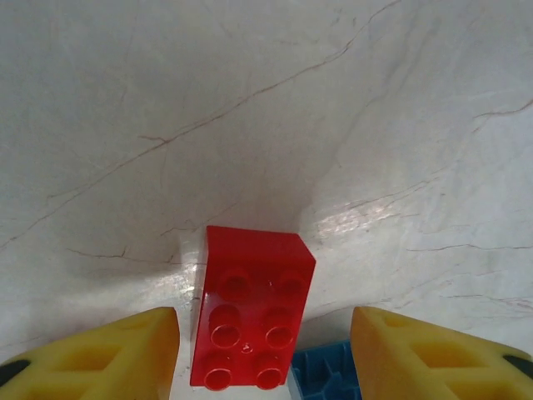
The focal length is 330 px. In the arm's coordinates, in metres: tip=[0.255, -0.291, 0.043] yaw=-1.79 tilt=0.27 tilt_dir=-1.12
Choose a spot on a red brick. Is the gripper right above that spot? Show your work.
Red brick: pixel (250, 307)
Going straight down, the gripper lands at: (261, 315)
Error right in the image ≈ -0.004 m
Error up in the image ≈ 0.003 m
Image right, in the arm's axes = (cos(yaw), sin(yaw)) = (cos(-1.79), sin(-1.79)) = (-0.217, -0.976)
Image up, in the arm's axes = (-sin(yaw), cos(yaw)) = (0.976, -0.217)
Move = error right × image right + error up × image up = -0.004 × (-0.217, -0.976) + 0.003 × (0.976, -0.217) = (0.004, 0.003) m
Target = tip + move = (0.255, -0.291) + (0.004, 0.003) = (0.259, -0.288) m
Length of the move = √(0.004² + 0.003²) = 0.005 m
Lined up (within 0.02 m)? 0.005 < 0.02, so yes
